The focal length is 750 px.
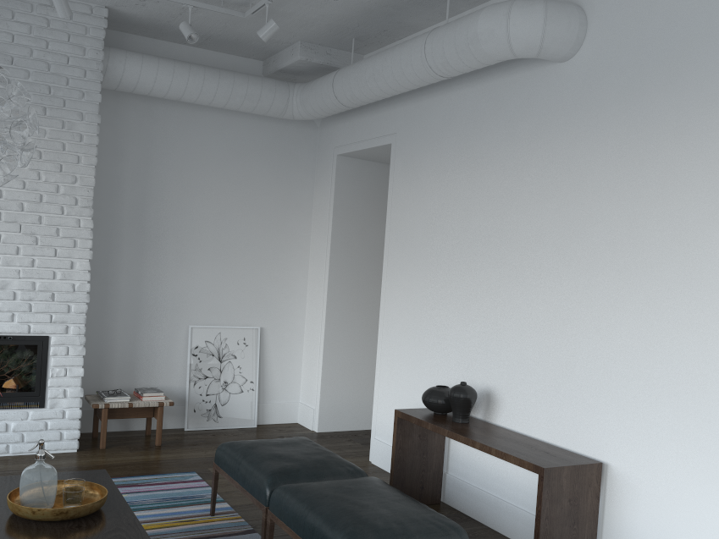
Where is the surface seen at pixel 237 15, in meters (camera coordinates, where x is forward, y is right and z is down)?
(5.18, -0.83, -1.74)

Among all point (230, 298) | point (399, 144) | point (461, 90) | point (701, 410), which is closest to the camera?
point (701, 410)

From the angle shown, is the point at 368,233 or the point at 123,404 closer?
the point at 123,404

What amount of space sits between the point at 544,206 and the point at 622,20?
1.03m

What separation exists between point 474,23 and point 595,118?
2.82 feet

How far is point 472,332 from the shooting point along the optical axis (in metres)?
4.70

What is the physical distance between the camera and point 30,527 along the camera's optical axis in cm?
291

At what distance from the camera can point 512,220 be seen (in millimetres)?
4422

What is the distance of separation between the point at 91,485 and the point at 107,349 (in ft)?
9.74

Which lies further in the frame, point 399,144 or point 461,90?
point 399,144

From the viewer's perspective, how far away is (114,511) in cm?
315

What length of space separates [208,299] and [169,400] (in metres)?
1.00

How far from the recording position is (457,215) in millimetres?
4914

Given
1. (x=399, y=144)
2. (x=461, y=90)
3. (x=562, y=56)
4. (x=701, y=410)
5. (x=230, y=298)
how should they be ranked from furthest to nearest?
(x=230, y=298)
(x=399, y=144)
(x=461, y=90)
(x=562, y=56)
(x=701, y=410)

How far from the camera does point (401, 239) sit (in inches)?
217

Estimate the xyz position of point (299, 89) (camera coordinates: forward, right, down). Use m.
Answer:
(6.26, -0.50, -1.49)

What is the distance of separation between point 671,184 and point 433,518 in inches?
73.0

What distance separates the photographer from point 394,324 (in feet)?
18.2

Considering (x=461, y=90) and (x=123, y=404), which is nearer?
(x=461, y=90)

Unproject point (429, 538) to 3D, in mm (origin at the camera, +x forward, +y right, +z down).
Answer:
(3018, 284, 1089)

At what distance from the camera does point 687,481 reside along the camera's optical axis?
10.7 feet

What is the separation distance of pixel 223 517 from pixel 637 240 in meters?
2.71

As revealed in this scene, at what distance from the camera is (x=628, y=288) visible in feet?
11.9
